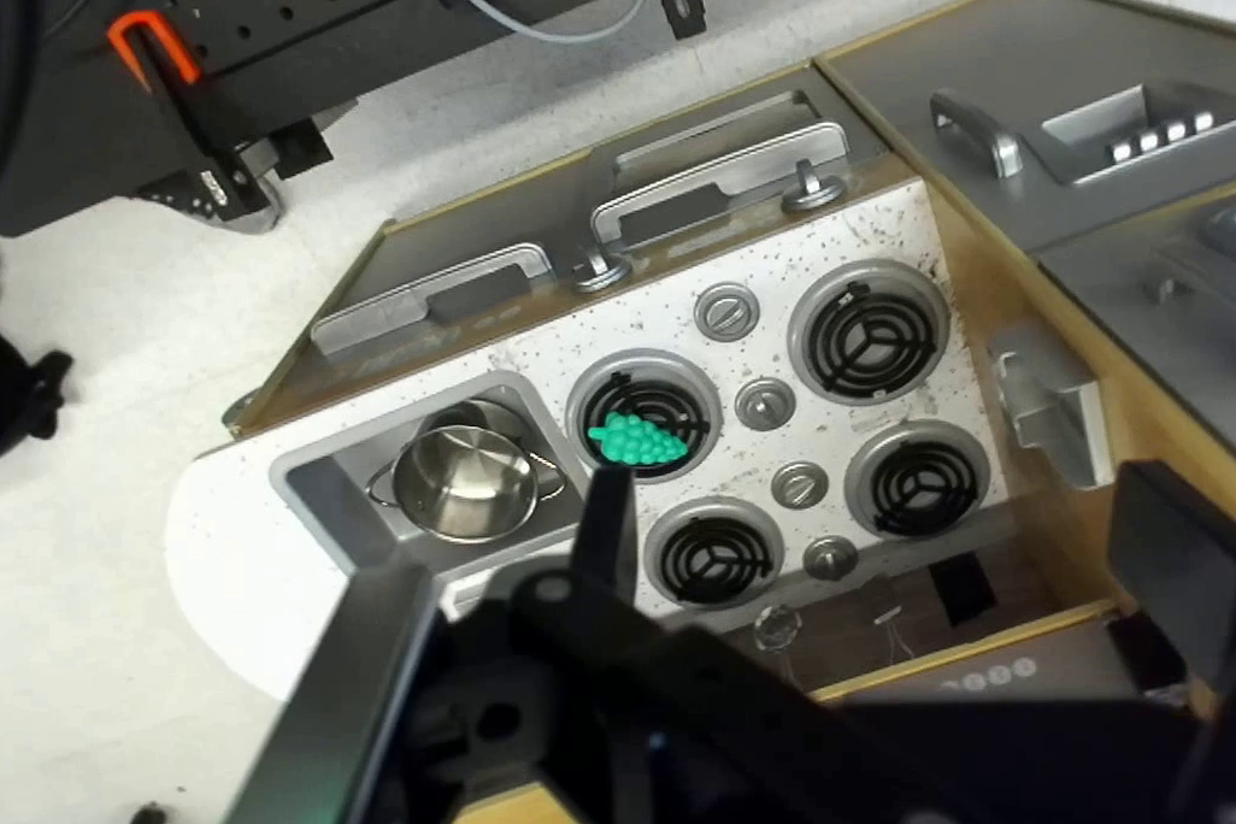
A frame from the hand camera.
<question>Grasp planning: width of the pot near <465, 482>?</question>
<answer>About 12.8cm across.</answer>
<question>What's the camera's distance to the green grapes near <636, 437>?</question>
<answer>About 71.4cm from the camera.</answer>
